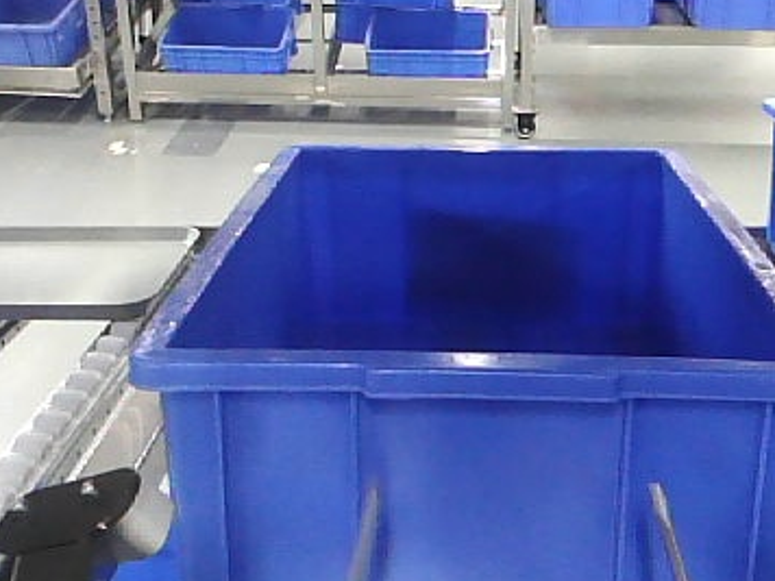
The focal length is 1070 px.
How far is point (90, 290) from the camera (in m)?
1.079
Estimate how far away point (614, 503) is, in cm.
54.8
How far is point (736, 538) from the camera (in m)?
0.556
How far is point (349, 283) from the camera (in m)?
0.988
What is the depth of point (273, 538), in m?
0.559
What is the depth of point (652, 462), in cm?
54.1
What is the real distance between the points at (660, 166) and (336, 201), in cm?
29.1
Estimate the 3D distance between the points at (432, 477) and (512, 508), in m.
0.045
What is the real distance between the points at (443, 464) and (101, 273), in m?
0.703
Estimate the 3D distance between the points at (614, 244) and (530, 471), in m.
0.453
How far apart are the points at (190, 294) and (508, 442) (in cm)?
19.9
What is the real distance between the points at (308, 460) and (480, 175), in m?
0.458
